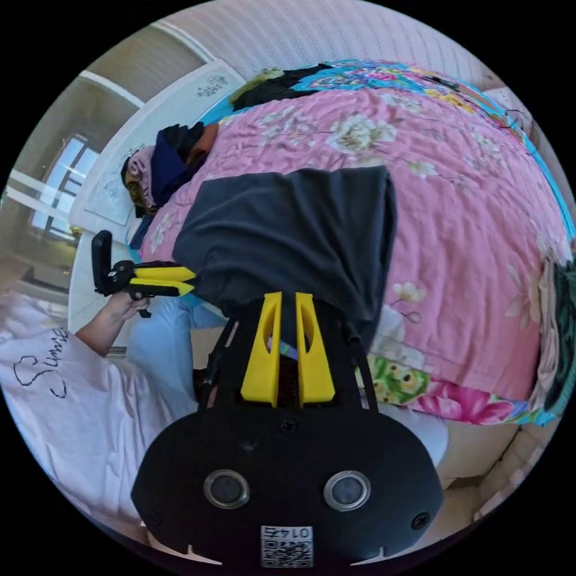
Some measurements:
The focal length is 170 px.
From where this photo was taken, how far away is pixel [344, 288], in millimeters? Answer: 188 millimeters.
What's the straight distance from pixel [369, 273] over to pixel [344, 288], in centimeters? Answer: 3.4 centimeters.
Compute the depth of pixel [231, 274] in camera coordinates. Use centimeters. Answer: 27.0 centimeters.
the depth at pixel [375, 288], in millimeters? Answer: 166 millimeters.
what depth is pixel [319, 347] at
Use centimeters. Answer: 7.7 centimeters.
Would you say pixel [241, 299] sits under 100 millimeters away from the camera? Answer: Nope.
